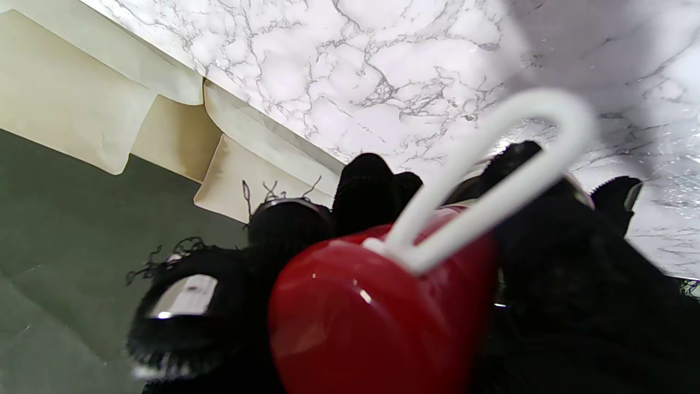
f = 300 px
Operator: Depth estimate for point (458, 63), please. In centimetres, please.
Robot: 25.8cm.
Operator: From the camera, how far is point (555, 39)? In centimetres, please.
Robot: 20.9cm.
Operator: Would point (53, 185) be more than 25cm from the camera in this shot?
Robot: Yep.
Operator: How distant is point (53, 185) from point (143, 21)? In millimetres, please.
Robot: 264mm.
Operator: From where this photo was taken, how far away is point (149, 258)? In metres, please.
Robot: 0.508m.
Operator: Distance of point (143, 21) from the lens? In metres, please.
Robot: 0.334m.
